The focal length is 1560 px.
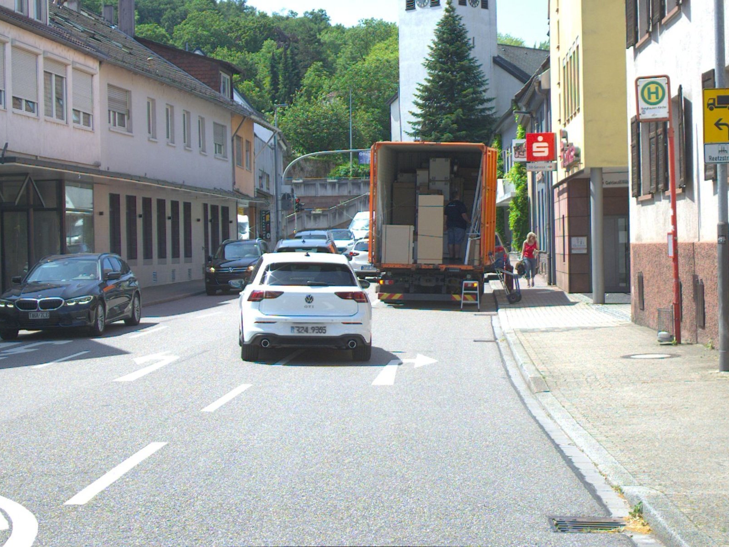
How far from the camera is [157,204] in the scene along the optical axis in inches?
2004

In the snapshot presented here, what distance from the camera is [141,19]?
65353 mm

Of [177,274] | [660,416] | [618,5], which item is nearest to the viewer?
[660,416]

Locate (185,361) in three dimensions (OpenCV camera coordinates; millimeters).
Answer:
(-2387, 1157, 20754)

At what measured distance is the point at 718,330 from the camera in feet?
68.6

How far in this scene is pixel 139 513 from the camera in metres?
9.01

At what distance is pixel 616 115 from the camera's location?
35379 mm

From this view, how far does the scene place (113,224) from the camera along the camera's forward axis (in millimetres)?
45043

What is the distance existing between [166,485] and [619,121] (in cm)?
2674

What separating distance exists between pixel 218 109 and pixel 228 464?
4898 centimetres

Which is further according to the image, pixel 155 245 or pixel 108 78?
pixel 155 245

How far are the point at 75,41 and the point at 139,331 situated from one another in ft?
48.5

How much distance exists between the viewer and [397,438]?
1269 centimetres

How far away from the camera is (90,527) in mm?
8536

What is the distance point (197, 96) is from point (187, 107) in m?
1.42

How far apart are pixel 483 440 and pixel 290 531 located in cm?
434

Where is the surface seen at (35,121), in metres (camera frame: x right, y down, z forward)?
(-8.03, -3.68, 37.97)

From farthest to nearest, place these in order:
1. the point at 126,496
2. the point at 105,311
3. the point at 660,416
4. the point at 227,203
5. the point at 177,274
the point at 227,203
the point at 177,274
the point at 105,311
the point at 660,416
the point at 126,496

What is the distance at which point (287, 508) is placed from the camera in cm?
918

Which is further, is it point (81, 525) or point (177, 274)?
point (177, 274)

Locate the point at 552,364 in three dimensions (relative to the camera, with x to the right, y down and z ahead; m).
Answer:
(2.30, 1.11, 19.19)

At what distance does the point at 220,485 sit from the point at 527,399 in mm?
6460

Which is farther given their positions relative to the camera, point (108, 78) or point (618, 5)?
point (108, 78)
